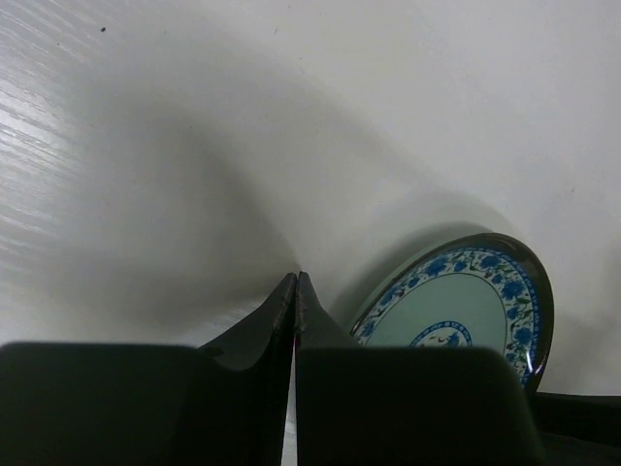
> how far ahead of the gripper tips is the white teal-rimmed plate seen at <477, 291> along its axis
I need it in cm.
2.3
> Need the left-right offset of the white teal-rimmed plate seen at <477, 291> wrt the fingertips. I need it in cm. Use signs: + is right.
9.4
